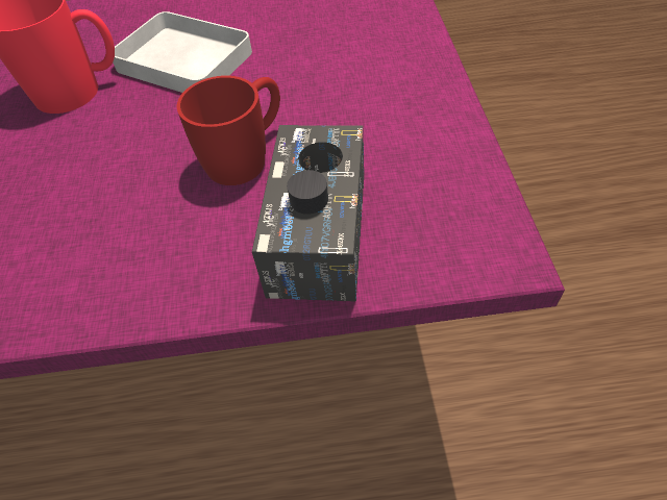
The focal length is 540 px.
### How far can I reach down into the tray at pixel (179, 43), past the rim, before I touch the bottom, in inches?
0.8 inches

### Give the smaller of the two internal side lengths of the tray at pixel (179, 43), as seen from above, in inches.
4.1 inches

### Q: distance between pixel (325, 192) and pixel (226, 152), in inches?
5.1 inches

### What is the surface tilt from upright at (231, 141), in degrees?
1°

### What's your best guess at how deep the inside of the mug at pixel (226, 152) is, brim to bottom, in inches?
2.8 inches

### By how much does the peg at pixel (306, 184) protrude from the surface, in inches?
0.7 inches

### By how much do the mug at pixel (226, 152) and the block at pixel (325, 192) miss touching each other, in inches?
0.9 inches

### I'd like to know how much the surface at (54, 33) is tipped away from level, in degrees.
88°

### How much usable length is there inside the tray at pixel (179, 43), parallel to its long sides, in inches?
5.5 inches

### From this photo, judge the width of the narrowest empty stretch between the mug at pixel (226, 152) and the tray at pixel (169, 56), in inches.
3.6 inches

